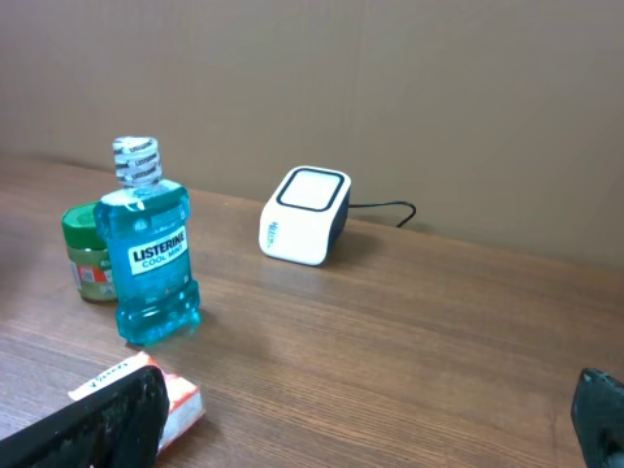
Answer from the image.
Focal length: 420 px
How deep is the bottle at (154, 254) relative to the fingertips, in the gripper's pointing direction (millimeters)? Measured along the approach axis, the fingertips are short of the bottle at (154, 254) by 232 mm.
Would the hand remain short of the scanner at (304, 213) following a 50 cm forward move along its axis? no
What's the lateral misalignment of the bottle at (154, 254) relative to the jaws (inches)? The side-to-side move that centers the gripper on the bottle at (154, 254) is 7.0 in left.
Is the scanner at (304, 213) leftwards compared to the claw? yes
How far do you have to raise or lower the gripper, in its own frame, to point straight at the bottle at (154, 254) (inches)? In the gripper frame, the vertical correction needed to align with the bottle at (154, 254) is 3.4 in down.
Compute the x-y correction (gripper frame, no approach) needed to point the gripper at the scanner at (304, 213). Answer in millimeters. Aligning the claw with the scanner at (304, 213) in the end effector's frame takes 82 mm left and 119 mm down.
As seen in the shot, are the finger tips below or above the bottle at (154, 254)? The finger tips appear below the bottle at (154, 254) in the shot.
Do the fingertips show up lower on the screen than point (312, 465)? No.
